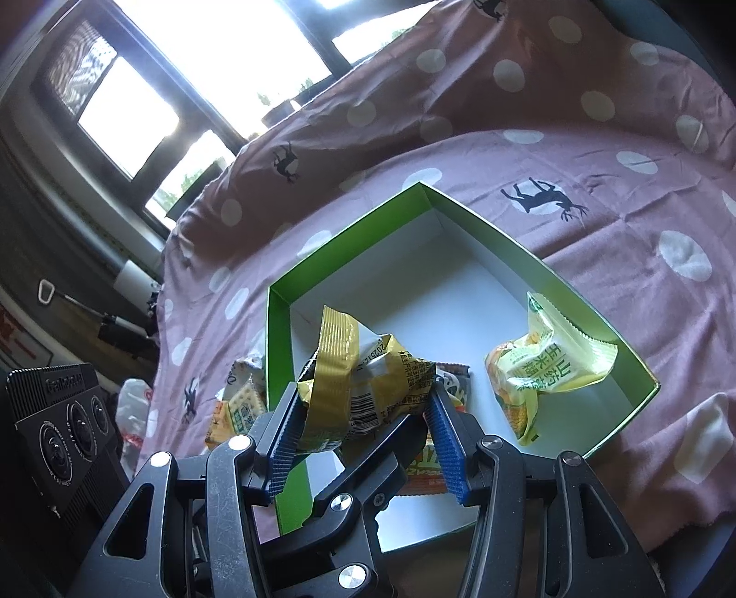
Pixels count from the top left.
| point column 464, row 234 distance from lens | 0.24 meters |
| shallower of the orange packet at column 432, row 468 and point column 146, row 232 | the orange packet at column 432, row 468 |
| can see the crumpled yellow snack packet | yes |
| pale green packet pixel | column 547, row 368 |
